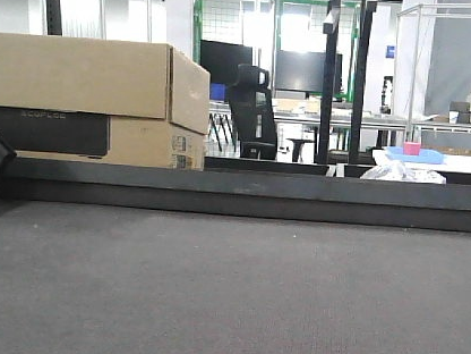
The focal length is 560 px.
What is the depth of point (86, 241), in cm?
81.8
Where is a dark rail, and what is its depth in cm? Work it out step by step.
Location: (335, 201)
Opposite edges: (339, 222), (342, 178)
Size in the image = √((342 - 339)² + (222 - 178)²) = 44 px
Actual size ≈ 7.8 cm
Distance = focal length · actual size / size in the image = 560 · 7.8 / 44 = 99.3 cm
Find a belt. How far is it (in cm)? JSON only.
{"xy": [119, 321], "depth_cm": 56.2}
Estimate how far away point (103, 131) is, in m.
1.01
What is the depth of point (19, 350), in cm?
49.5
